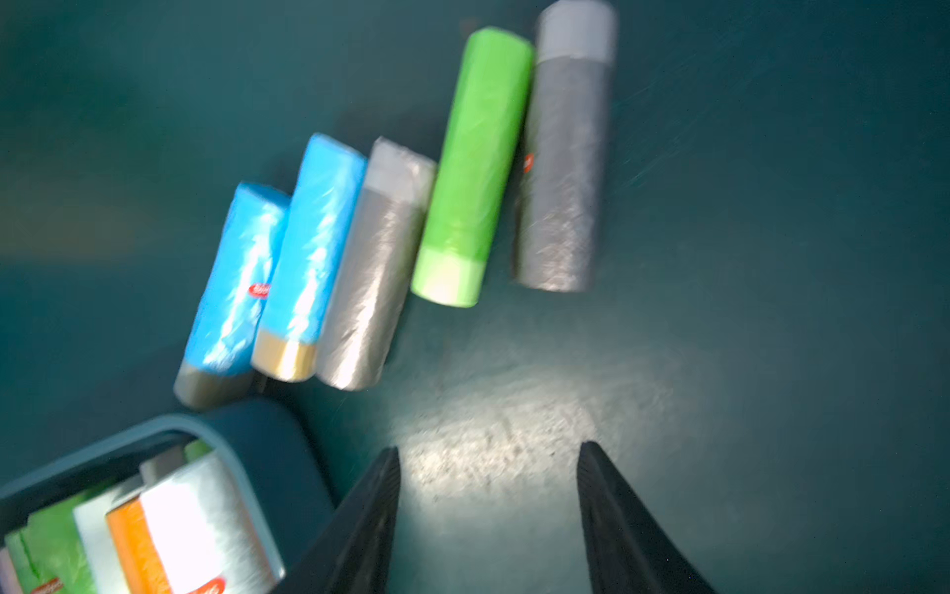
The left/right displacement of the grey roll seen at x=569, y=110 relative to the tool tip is 4.5 cm right.
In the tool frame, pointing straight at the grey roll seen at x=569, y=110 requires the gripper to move up.
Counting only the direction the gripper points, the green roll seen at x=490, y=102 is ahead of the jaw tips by 15.1 cm.
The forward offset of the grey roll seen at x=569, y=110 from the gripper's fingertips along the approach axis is 13.7 cm.
